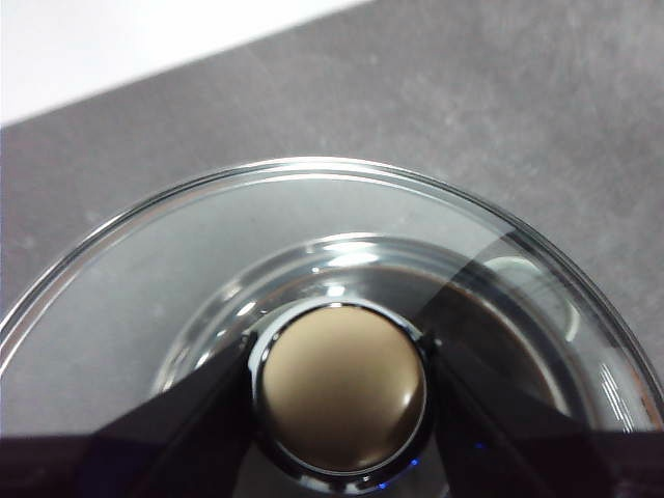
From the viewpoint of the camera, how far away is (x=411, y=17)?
0.682m

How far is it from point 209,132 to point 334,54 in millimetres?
206

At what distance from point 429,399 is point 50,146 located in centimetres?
62.2

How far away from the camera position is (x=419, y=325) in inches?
6.76

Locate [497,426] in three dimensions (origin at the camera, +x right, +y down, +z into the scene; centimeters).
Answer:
(2.7, 3.0, 8.1)

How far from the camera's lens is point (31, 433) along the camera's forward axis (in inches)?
7.84

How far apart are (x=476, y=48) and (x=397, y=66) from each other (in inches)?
4.45

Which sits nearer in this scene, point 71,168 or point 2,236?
point 2,236

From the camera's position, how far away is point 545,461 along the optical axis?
0.066 metres

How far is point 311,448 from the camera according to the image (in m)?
0.096

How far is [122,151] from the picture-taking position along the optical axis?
568 millimetres

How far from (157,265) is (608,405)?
165 millimetres

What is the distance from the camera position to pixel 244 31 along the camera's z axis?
65.6 cm

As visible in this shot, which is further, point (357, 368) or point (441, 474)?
point (441, 474)

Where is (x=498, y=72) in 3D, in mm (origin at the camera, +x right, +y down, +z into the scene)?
(203, -228, 607)

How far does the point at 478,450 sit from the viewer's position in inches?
3.48

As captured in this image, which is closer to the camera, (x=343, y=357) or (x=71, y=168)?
(x=343, y=357)

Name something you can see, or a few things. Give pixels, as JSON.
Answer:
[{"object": "glass", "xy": [157, 280]}]
